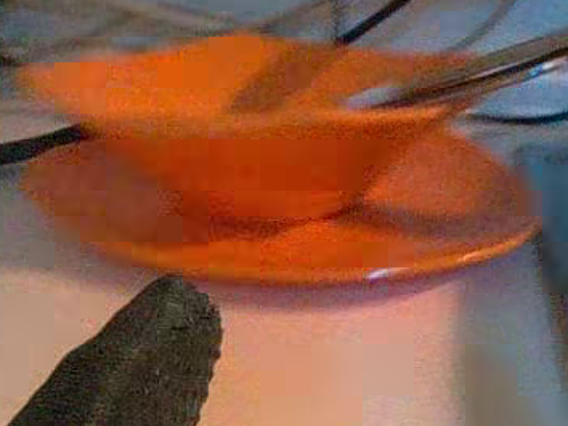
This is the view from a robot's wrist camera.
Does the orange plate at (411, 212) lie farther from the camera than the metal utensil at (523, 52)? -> yes
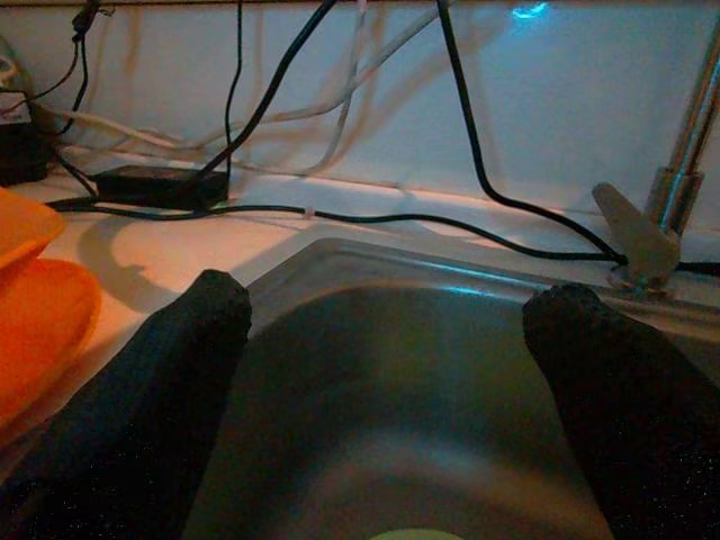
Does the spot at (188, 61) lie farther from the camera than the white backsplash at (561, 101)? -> yes
